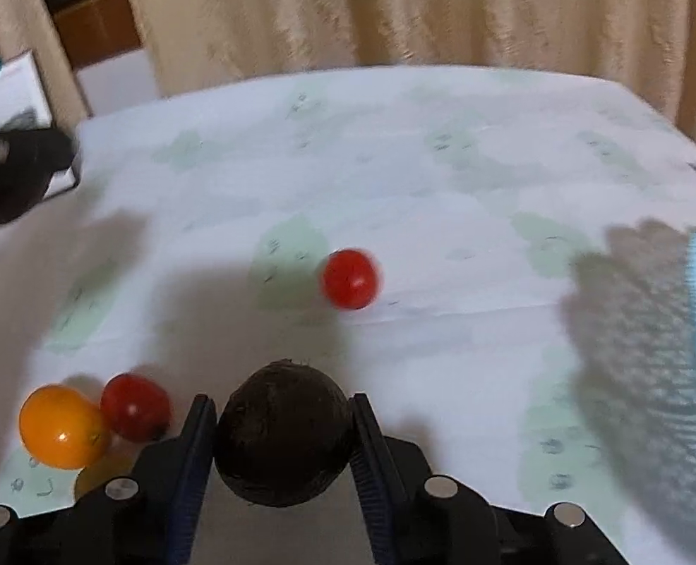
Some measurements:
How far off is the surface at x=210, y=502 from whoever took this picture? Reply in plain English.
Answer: The depth of the surface at x=210, y=502 is 5.4 inches.
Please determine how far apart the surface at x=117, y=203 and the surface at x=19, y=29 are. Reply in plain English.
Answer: Going straight from the surface at x=117, y=203 to the surface at x=19, y=29 covers 18.4 inches.
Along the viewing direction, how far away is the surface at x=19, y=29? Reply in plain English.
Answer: The depth of the surface at x=19, y=29 is 16.9 inches.
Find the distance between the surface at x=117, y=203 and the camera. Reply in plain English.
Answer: The surface at x=117, y=203 is at a depth of 11.7 inches.
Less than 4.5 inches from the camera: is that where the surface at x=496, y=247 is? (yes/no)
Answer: No
